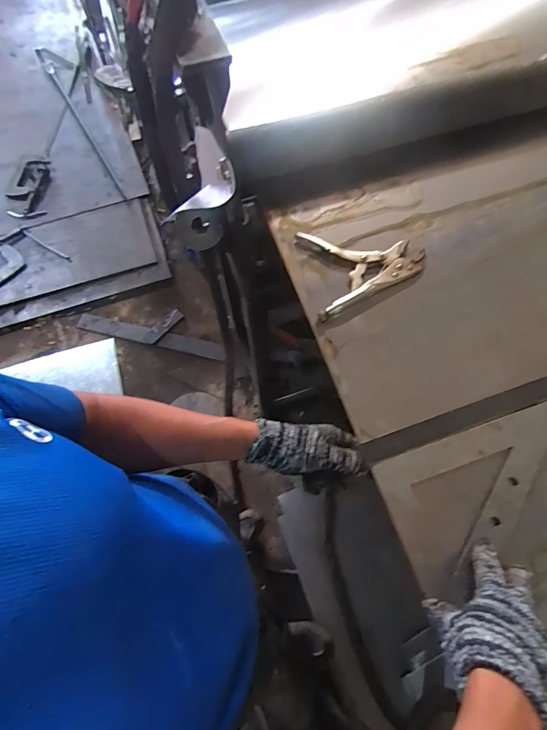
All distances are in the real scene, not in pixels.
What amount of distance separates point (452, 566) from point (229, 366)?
1189mm

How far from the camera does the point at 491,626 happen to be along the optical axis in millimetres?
364

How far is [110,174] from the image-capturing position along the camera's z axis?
1.921 meters

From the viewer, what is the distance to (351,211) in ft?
2.210

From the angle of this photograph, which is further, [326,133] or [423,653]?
[423,653]

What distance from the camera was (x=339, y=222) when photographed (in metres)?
0.669

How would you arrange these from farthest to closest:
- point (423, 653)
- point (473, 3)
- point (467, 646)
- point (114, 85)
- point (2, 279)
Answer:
point (114, 85) > point (2, 279) > point (473, 3) > point (423, 653) > point (467, 646)

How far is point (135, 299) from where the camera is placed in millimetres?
1682

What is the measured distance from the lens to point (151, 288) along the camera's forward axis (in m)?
1.680

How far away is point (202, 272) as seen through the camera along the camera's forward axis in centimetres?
163.9

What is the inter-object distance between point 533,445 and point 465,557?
0.182m

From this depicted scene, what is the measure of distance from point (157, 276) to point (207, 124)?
1.233m

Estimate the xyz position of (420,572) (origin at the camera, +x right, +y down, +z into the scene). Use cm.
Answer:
(18.4, 26.0, 47.6)

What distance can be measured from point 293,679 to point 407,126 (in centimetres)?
147.7

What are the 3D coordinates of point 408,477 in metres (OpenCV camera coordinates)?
(0.182, 0.152, 0.513)

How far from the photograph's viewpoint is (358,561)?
1.247 meters

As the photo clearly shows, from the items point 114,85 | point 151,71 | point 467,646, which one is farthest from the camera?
point 114,85

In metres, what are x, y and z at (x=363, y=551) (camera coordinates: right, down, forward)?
(0.296, 0.614, 1.252)

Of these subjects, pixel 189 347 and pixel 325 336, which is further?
pixel 189 347

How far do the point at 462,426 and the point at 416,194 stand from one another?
0.420 meters

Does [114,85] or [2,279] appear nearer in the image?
[2,279]

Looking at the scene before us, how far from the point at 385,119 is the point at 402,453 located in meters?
0.581

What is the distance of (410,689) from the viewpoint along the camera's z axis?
42.01 inches
